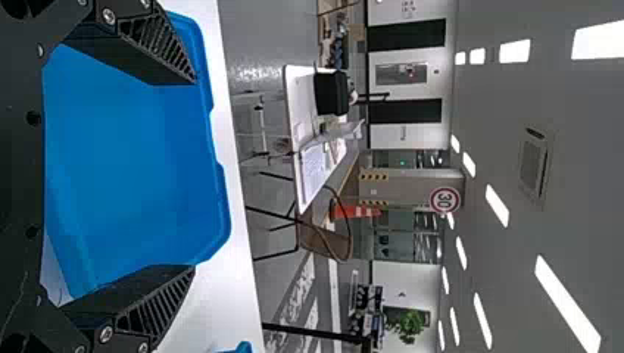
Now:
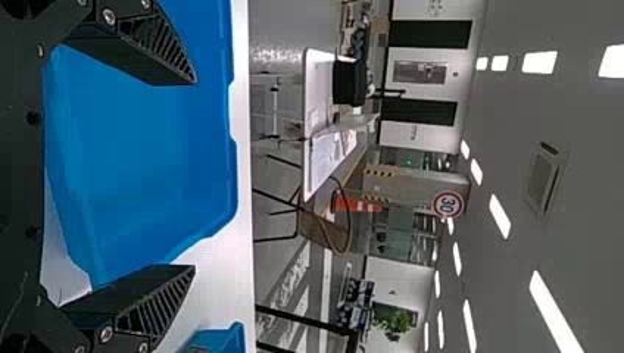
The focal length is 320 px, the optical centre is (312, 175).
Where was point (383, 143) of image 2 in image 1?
[374, 147]
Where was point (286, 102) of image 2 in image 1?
[271, 118]
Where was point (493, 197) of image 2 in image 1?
[488, 187]
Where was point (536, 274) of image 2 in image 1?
[540, 258]
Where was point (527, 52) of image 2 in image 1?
[502, 43]
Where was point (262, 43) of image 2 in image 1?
[242, 63]
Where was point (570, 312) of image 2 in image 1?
[578, 293]
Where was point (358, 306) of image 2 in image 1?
[369, 312]
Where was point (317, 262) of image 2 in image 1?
[322, 274]
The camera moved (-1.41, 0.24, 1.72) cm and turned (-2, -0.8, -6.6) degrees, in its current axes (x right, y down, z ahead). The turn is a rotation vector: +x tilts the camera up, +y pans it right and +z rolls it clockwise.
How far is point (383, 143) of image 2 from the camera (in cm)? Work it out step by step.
In image 1: (374, 147)
Lens distortion: small
Corrected for the turn = (374, 147) rotated by (2, 0.8, 6.6) degrees = (382, 143)
Disparity in x = 382 − 383 = -1 px, too small to triangulate
Estimated depth ≈ 945.9 cm
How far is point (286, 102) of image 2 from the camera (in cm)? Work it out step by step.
In image 1: (271, 118)
Lens distortion: small
Corrected for the turn = (271, 118) rotated by (2, 0.8, 6.6) degrees = (283, 102)
Disparity in x = 283 − 286 = -3 px, too small to triangulate
Estimated depth ≈ 288.9 cm
